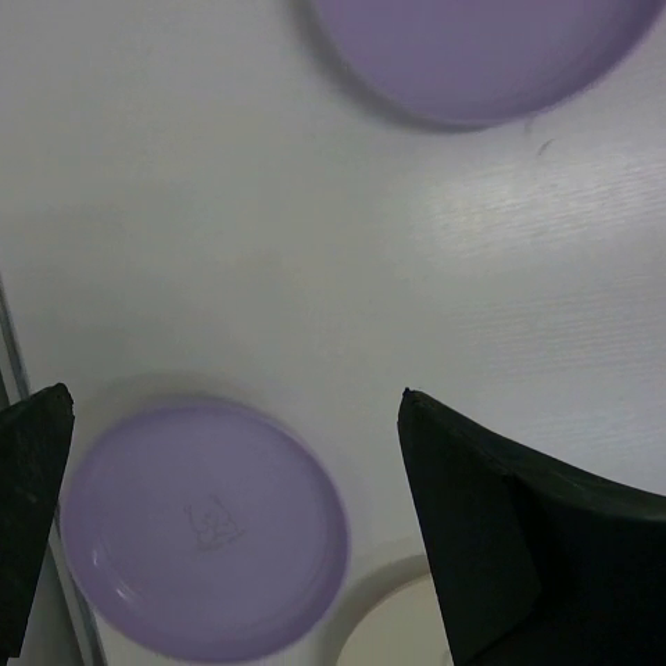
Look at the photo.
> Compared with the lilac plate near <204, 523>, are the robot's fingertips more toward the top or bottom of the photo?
top
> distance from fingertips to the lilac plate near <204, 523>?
approx 26.1 centimeters
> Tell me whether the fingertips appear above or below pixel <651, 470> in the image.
above
